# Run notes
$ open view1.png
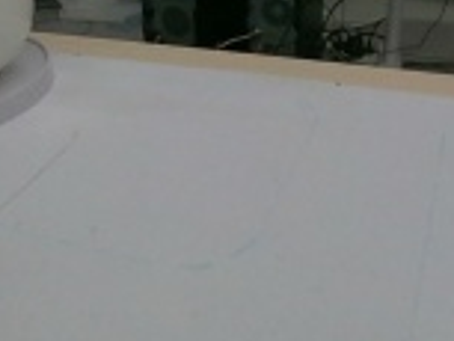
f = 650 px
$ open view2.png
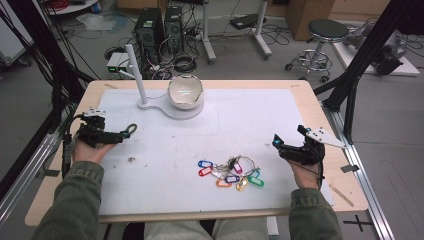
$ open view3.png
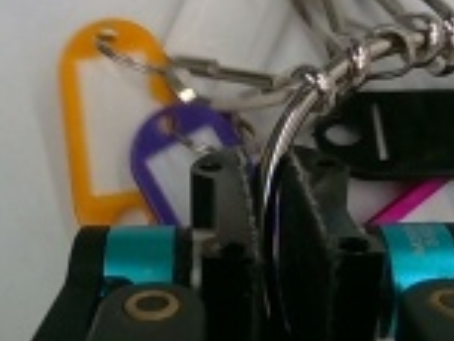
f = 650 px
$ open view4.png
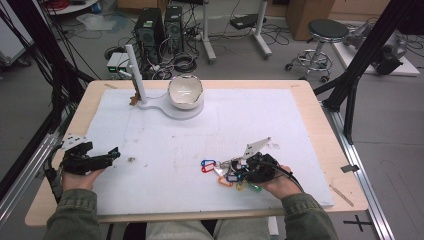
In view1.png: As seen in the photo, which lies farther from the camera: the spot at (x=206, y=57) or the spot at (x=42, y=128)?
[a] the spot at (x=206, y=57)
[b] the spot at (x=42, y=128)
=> a
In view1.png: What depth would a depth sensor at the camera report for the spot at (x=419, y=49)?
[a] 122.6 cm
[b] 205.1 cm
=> b
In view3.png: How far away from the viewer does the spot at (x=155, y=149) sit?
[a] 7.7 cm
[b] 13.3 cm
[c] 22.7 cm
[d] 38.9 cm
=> b
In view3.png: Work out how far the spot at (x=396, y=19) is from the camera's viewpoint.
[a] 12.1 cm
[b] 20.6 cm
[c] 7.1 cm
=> a
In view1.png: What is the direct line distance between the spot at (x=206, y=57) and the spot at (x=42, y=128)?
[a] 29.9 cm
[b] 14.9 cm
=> b
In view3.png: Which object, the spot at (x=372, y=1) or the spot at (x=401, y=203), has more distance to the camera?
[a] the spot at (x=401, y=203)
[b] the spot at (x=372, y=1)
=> b
